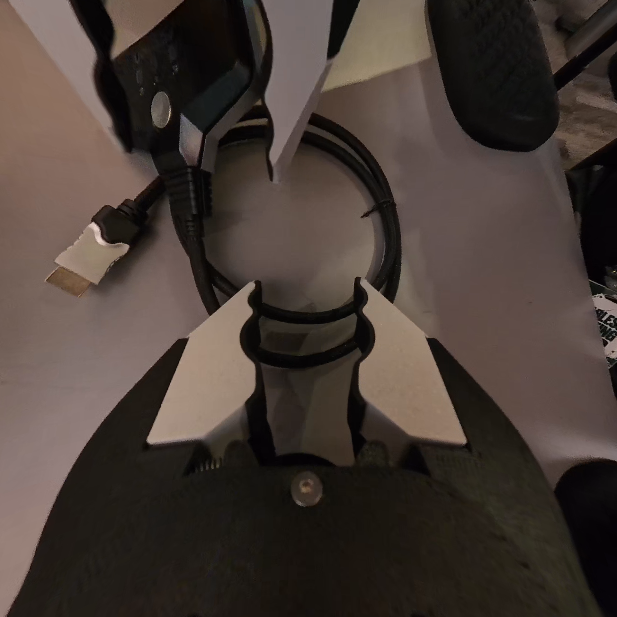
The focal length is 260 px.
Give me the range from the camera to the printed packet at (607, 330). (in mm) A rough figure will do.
about 250 millimetres
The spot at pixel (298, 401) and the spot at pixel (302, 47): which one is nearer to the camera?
the spot at pixel (302, 47)
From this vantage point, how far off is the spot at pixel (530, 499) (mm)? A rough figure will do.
about 51 millimetres
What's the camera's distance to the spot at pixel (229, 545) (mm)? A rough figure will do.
about 42 millimetres
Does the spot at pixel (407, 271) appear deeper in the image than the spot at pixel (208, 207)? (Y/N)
Y
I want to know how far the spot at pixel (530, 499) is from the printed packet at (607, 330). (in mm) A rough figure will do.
about 317 millimetres
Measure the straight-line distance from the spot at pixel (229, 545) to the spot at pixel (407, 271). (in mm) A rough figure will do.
about 193 millimetres
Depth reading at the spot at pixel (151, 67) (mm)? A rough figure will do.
about 116 millimetres
